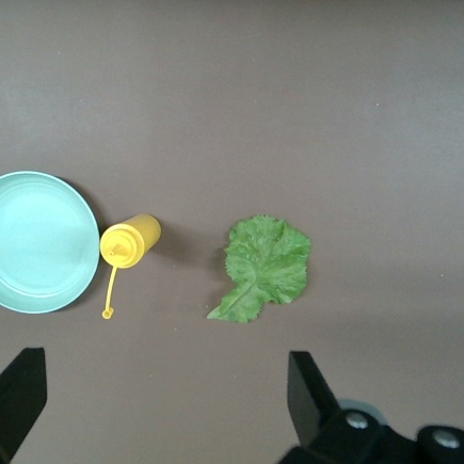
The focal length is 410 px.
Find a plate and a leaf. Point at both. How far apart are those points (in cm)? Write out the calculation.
Plate: at (30, 237), depth: about 58.3 cm
Leaf: at (267, 251), depth: about 55.5 cm
Difference in the image plane: about 33.1 cm
Depth difference = 58.3 - 55.5 = 2.8 cm
Straight-line distance = sqrt(difference in the image plane^2 + depth difference^2) = sqrt(33.1^2 + 2.8^2) = 33.2 cm
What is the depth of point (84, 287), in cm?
56.3
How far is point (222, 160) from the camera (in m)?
0.56
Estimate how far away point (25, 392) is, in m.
0.13
